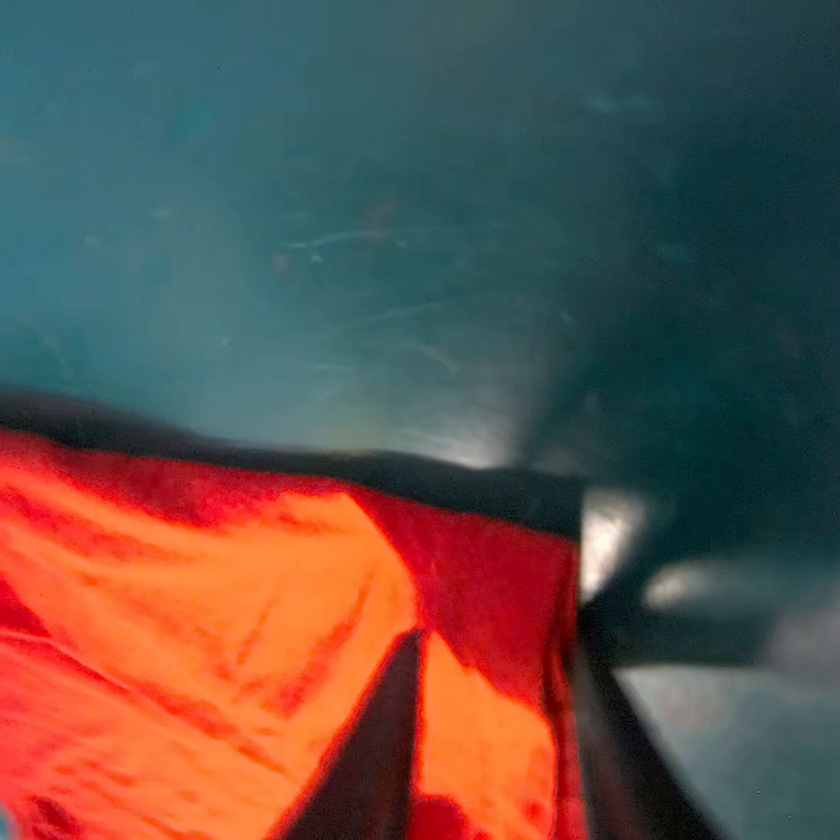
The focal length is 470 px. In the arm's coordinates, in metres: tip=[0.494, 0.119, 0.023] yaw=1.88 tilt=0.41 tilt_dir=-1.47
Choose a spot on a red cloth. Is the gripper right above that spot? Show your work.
Red cloth: at (124, 628)
Going straight down, the gripper lands at: (482, 670)
Gap right in the picture ≈ -0.113 m
Gap up in the picture ≈ -0.029 m (measured in the arm's xy plane; from this camera angle, the point appears above the landing spot)
Picture right, in the arm's axes = (cos(yaw), sin(yaw)) = (cos(1.88), sin(1.88)) = (-0.304, 0.953)
Picture up, in the arm's axes = (-sin(yaw), cos(yaw)) = (-0.953, -0.304)
Move = gap right × picture right + gap up × picture up = -0.113 × (-0.304, 0.953) + (-0.029) × (-0.953, -0.304) = (0.062, -0.099) m
Target = tip + move = (0.494, 0.119) + (0.062, -0.099) = (0.556, 0.020) m
Length of the move = √(0.062² + (-0.099)²) = 0.117 m
Lined up (within 0.02 m)? 0.117 ≥ 0.02, so no
